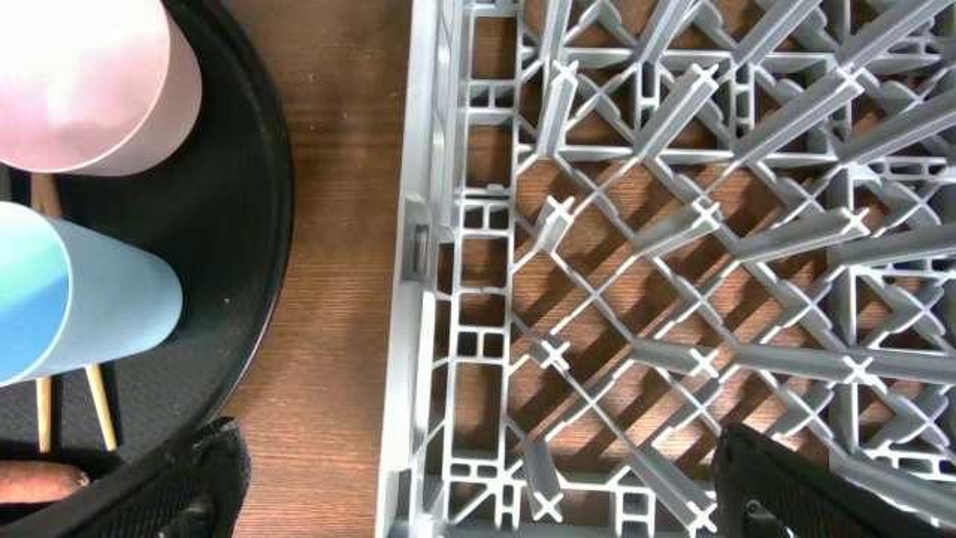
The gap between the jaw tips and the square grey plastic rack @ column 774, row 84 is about 268 mm.
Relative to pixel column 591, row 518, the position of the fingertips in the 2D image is higher.
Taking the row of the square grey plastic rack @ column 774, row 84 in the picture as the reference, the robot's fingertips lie below it.
